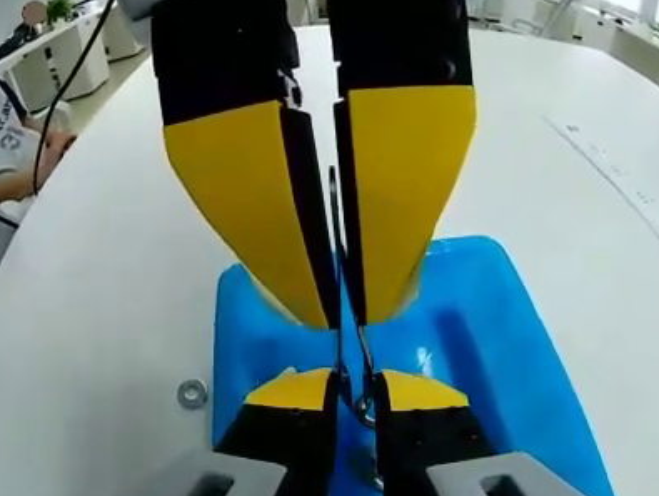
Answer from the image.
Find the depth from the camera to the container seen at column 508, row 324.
It's roughly 13.1 centimeters from the lens.
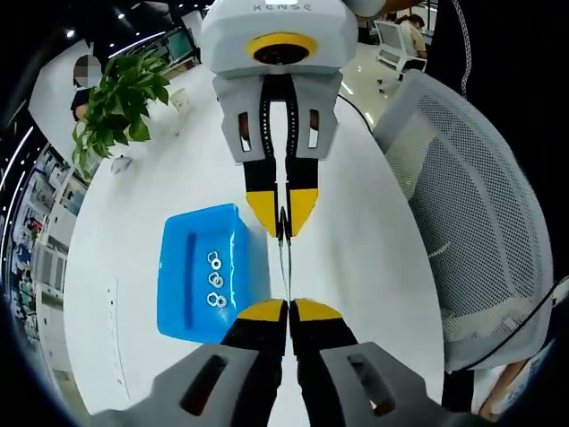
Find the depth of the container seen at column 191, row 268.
It's roughly 25.5 centimeters from the lens.
